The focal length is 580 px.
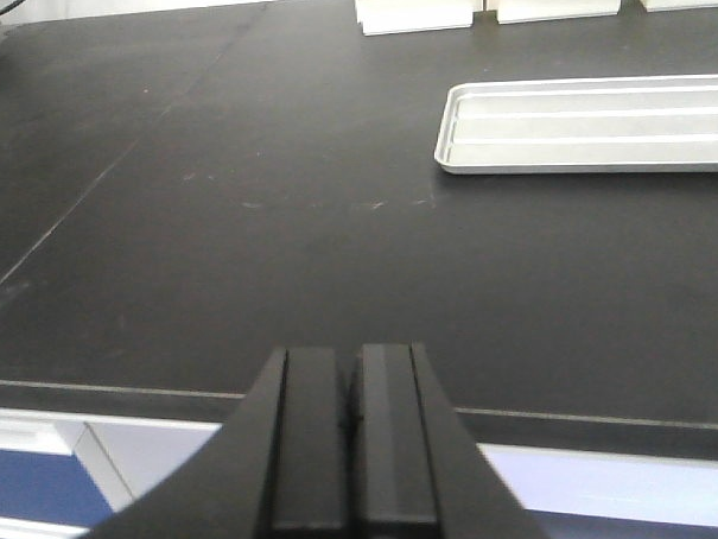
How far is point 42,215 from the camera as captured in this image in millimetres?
461

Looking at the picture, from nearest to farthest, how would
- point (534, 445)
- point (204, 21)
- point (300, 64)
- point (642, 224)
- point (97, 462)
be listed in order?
point (534, 445) < point (642, 224) < point (97, 462) < point (300, 64) < point (204, 21)

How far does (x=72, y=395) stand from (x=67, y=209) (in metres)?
0.20

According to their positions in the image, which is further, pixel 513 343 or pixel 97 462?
pixel 97 462

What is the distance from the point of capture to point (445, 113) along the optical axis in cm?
48.1

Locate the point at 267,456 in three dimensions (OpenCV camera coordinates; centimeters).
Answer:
(-1.3, 2.6, 8.3)

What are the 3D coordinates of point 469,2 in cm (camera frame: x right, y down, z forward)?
(12.6, -30.5, 66.1)

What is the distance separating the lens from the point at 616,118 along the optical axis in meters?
0.45

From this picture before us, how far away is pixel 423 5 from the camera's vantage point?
658 millimetres

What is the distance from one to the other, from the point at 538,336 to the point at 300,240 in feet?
0.54

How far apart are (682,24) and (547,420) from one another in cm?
51.4

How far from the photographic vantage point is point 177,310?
13.84 inches

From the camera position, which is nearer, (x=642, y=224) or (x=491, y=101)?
(x=642, y=224)

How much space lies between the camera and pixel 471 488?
0.08 meters

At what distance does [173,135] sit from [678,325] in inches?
17.64

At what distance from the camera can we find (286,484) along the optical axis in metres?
0.08

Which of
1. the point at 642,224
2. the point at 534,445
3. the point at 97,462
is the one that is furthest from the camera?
the point at 97,462

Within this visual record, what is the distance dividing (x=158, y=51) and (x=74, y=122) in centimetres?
21.9

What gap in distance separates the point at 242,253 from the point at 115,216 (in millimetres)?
128

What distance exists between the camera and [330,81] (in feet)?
1.99

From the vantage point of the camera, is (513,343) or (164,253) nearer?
(513,343)

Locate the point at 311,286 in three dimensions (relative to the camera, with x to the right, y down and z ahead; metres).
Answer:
(-0.028, 0.010, 0.351)

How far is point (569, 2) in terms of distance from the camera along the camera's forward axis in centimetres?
64.1
